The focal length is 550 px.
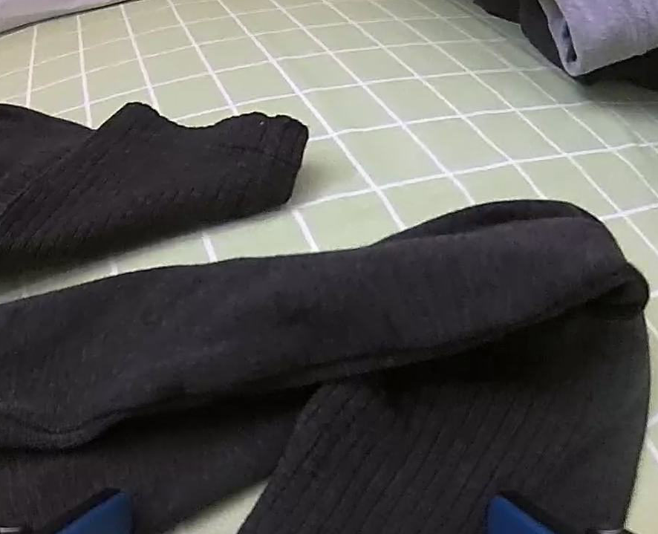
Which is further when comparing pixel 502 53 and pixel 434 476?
pixel 502 53

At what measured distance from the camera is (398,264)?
14.6cm

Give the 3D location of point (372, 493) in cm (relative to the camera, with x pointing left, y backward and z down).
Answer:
(-1.1, -13.3, 5.7)

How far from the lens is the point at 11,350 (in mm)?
144

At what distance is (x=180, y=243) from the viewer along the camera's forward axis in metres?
0.21

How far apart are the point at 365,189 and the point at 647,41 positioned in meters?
0.21

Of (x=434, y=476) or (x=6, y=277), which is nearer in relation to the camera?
(x=434, y=476)

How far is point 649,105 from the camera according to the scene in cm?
33.4

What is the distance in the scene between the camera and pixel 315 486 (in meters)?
0.13

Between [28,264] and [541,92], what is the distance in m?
0.30

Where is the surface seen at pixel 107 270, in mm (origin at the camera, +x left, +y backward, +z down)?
(85, -204, -1)

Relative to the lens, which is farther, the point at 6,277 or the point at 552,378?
the point at 6,277

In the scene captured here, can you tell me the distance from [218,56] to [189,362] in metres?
0.25

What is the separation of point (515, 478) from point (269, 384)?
71mm

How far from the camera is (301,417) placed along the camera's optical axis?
0.466ft

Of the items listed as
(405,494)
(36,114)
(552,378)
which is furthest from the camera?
(36,114)

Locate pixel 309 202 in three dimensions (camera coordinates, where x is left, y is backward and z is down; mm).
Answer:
(8, -234, -27)

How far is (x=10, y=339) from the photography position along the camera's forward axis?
14.4cm

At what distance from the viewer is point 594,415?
0.485 feet

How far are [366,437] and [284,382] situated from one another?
26 mm

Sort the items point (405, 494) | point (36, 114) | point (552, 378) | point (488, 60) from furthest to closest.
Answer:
point (488, 60), point (36, 114), point (552, 378), point (405, 494)

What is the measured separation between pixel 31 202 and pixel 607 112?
1.056 ft

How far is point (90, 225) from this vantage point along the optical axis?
19.9 cm
